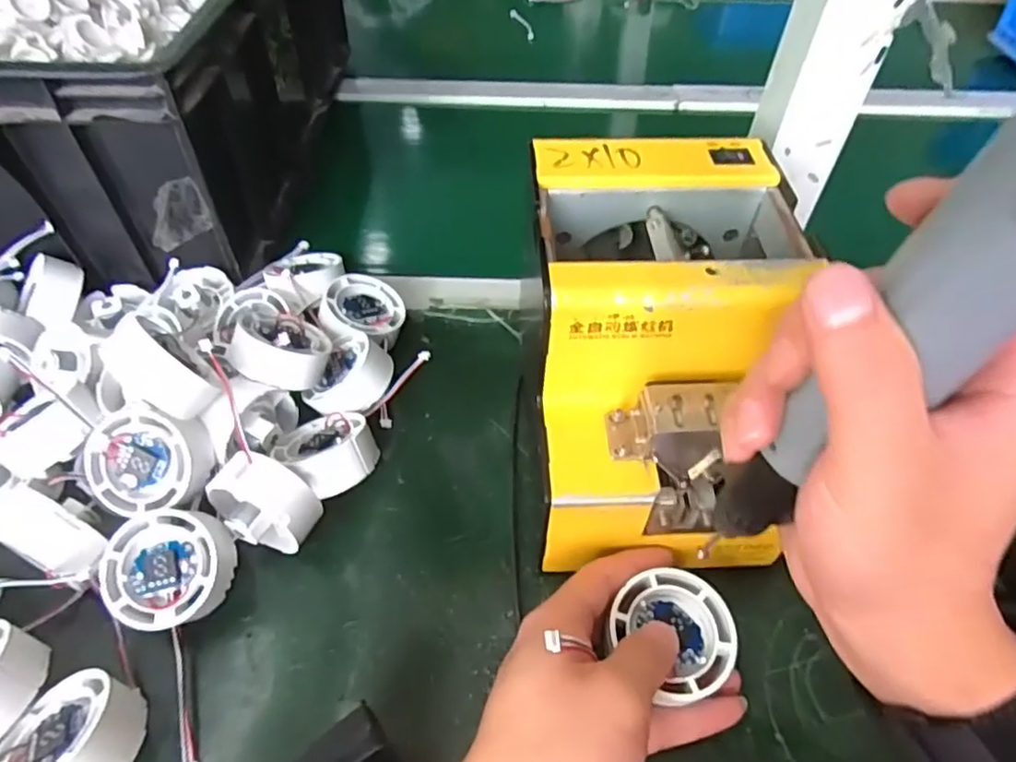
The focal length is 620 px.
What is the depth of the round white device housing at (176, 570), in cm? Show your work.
Endpoints: (97, 567), (237, 567)
True span ≈ 6.8 cm
Span in pixels = 237 − 97 = 140 px
Distance = focal length × true span ÷ span in pixels = 620 × 6.8 ÷ 140 = 30.1 cm
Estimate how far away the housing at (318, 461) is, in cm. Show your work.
Endpoints: (277, 460), (365, 416)
True span ≈ 5.5 cm
Span in pixels = √((365 − 277)² + (460 − 416)²) = 98 px
Distance = focal length × true span ÷ span in pixels = 620 × 5.5 ÷ 98 = 34.8 cm
